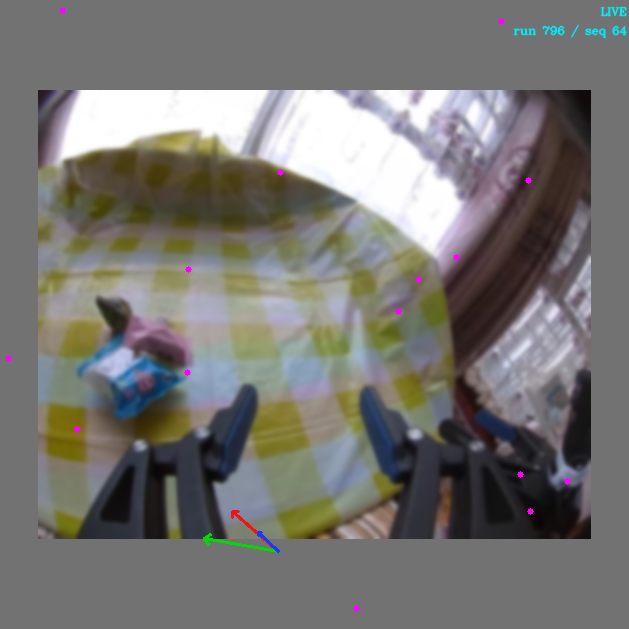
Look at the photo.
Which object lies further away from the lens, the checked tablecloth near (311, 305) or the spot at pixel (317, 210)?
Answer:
spot at pixel (317, 210)
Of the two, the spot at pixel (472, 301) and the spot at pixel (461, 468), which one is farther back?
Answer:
spot at pixel (472, 301)
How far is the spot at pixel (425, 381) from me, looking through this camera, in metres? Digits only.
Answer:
0.33
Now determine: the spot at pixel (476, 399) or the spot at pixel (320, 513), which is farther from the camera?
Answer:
spot at pixel (476, 399)
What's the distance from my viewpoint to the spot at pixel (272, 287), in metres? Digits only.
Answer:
0.36
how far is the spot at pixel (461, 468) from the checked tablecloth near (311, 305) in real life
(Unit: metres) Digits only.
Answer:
0.32
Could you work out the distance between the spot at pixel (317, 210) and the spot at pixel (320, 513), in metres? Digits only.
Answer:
0.58
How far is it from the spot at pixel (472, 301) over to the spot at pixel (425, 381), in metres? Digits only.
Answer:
1.33
